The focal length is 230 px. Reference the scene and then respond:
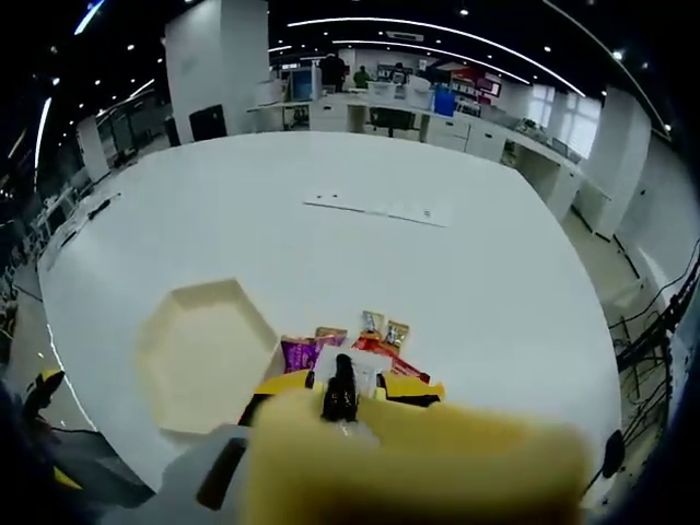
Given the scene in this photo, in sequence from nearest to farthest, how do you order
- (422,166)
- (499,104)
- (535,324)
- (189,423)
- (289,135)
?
(189,423)
(535,324)
(422,166)
(289,135)
(499,104)

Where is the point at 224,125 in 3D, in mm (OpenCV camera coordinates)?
(-1420, -1680, 2050)

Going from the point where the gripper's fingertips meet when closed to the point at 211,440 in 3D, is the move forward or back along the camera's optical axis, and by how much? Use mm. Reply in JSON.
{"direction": "back", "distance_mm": 82}

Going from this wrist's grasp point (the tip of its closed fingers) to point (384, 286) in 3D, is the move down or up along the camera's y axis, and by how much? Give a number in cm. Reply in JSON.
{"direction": "up", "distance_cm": 3.0}

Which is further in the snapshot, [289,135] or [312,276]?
[289,135]

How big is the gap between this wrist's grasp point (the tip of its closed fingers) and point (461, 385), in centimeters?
17.6

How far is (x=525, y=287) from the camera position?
1.052 feet

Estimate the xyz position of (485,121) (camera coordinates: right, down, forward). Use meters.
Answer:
(1.625, -1.715, 1.930)

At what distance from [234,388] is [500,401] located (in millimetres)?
314

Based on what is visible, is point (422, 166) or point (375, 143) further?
point (375, 143)

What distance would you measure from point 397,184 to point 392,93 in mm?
1854

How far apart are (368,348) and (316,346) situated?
0.06 metres

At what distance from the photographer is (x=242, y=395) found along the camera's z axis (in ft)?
0.68

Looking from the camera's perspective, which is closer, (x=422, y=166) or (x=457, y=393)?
(x=457, y=393)

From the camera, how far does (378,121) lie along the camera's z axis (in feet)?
8.75

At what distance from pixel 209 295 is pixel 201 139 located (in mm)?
2712

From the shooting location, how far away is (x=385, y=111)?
2.53 meters

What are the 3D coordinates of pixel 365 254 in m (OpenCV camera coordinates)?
(0.032, -0.023, 0.367)

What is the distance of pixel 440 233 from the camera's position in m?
0.41

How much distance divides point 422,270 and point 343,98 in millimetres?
2322

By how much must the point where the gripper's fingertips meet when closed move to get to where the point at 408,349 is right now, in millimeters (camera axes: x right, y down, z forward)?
(63, 42, 130)

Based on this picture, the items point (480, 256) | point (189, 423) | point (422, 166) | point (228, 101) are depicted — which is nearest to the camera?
point (189, 423)

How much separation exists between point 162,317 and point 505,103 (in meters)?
5.55

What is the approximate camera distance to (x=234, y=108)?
2.00 m

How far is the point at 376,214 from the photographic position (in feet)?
1.45

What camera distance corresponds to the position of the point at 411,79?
160.7 centimetres

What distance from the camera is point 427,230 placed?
416mm
